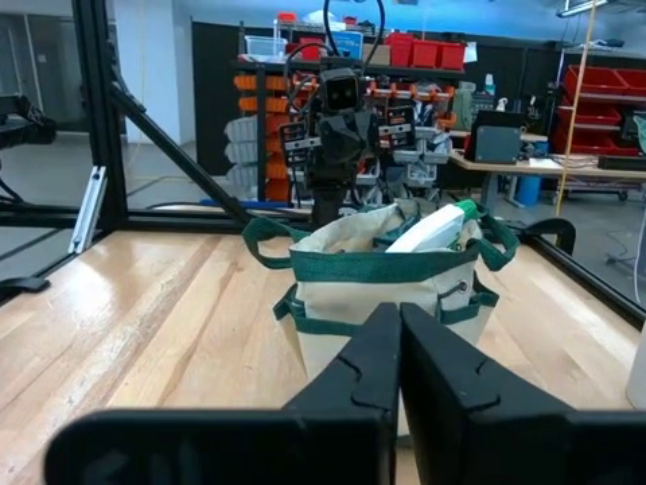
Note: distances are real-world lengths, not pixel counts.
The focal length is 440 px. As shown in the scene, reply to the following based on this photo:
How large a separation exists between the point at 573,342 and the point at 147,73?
5.088 meters

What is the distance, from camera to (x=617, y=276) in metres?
2.705

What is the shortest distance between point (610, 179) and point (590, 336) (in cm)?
218.7

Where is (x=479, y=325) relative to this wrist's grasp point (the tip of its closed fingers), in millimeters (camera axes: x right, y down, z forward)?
(96, 40, 200)

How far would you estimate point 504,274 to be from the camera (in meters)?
0.627

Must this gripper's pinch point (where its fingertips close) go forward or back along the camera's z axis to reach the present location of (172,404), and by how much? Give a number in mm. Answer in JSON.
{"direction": "forward", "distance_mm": 243}

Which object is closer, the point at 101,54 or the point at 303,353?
the point at 303,353

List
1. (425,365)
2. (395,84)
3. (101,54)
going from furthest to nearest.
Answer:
1. (395,84)
2. (101,54)
3. (425,365)

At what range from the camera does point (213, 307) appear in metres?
0.507

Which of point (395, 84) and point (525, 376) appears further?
point (395, 84)

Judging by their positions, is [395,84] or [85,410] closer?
[85,410]

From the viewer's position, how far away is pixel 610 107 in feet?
12.603

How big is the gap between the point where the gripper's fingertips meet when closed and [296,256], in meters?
0.179

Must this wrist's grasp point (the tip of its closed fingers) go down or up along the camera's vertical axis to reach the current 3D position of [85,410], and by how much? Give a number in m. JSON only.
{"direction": "down", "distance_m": 0.109}

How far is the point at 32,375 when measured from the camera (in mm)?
384

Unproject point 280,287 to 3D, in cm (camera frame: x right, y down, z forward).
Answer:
(-5.3, 5.8, 56.3)

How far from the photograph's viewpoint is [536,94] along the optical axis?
14.179ft

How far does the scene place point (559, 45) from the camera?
13.825ft

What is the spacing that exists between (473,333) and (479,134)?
82.64 inches

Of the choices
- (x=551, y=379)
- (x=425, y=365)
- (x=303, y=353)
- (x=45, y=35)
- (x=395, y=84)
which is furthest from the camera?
(x=45, y=35)

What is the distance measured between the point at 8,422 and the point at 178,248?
37.7 cm

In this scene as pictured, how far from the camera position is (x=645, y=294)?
2513 mm

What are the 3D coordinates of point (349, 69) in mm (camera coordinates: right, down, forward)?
(36, -234, 591)

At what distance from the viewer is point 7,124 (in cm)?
86.6

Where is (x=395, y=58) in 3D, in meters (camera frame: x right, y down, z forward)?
(0.372, -0.944, 2.228)

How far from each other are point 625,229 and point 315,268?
14.323ft

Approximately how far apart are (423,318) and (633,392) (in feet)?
1.240
